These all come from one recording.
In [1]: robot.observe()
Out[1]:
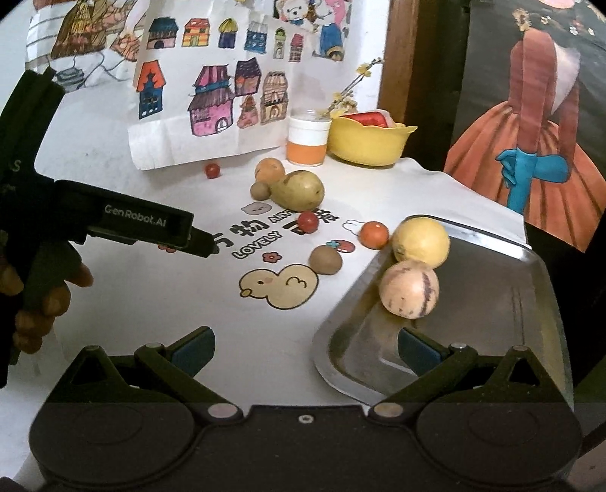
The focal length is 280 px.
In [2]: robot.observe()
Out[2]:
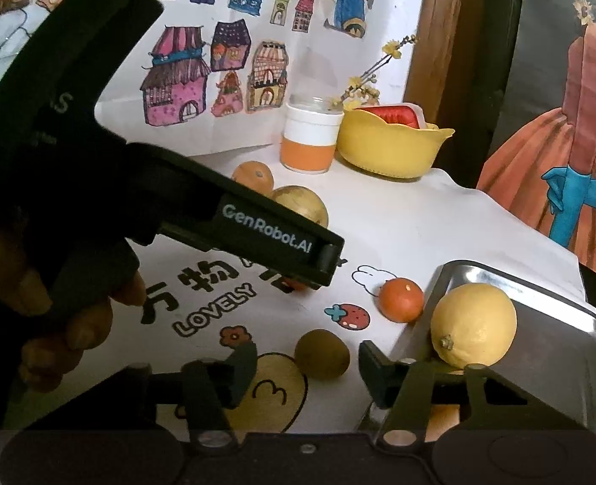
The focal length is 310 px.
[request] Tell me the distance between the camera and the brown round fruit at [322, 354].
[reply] About 0.155 m
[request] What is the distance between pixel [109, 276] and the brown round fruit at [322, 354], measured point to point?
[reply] About 0.109 m
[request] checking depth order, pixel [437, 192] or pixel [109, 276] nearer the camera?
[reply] Pixel [109, 276]
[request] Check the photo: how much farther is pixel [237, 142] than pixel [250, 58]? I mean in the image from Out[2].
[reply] About 0.052 m
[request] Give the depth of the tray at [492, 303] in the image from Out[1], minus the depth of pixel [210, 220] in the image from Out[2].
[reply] 0.140 m
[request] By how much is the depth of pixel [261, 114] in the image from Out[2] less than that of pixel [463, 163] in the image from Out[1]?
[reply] 0.356 m
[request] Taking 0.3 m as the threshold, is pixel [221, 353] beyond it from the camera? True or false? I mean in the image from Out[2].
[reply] False
